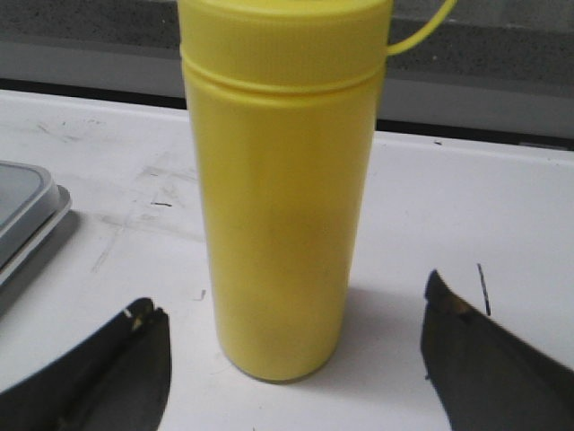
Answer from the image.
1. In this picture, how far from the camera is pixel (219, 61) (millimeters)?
Its depth is about 116mm.
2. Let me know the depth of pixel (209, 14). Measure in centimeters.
Depth: 11.1cm.
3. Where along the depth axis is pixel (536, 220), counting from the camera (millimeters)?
Its depth is about 298mm.
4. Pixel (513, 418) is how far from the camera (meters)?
It's roughly 0.072m from the lens.
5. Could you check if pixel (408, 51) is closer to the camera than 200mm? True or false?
False
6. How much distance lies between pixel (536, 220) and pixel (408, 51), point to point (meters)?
Looks like 0.150m.
